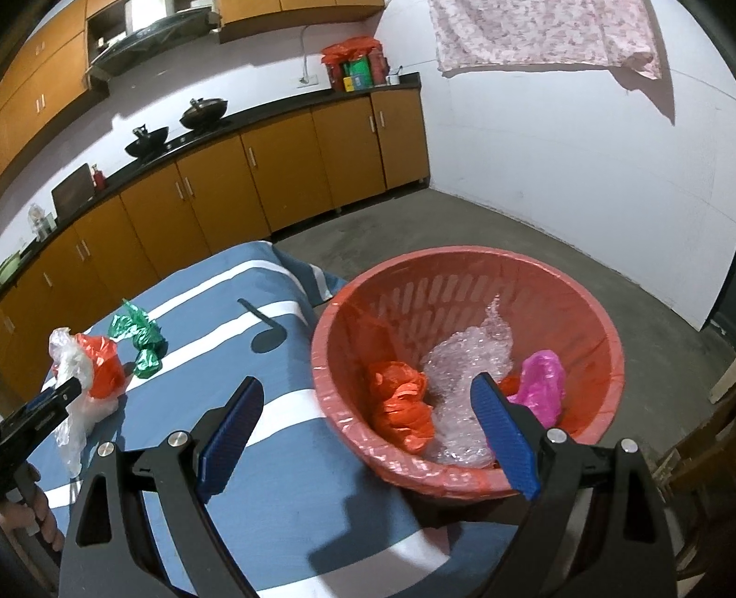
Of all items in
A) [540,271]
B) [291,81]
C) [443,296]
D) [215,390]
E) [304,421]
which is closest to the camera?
[304,421]

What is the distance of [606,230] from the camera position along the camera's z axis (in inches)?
36.25

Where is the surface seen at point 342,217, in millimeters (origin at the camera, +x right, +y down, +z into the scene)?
(-168, -531, 1817)

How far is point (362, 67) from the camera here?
155.9 cm

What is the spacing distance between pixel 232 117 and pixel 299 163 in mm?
748

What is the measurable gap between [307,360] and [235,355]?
0.254 feet

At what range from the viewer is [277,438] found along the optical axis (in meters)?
0.176

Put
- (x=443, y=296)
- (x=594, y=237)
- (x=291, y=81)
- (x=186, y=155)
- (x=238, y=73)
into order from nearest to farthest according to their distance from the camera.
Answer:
(x=443, y=296), (x=594, y=237), (x=186, y=155), (x=238, y=73), (x=291, y=81)

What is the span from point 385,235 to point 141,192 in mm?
1396

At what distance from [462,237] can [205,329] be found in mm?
1315

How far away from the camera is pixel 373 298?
32.2cm

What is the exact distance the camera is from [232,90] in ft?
4.797

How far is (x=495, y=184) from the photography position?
1.439 m

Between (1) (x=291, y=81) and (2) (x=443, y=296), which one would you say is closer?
(2) (x=443, y=296)

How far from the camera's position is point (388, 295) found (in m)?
0.337

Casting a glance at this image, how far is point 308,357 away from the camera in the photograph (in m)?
0.243

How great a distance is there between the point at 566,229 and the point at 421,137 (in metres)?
1.149

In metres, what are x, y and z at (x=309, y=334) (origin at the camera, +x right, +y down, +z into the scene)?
(-0.058, 0.035, 0.282)

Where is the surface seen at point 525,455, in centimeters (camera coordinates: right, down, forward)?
(4.3, 4.3, 6.2)

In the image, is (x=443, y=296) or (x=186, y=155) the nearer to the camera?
(x=443, y=296)

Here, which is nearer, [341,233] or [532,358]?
[532,358]

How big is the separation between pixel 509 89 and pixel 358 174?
105.5 cm

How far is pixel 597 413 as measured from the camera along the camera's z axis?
0.139 m
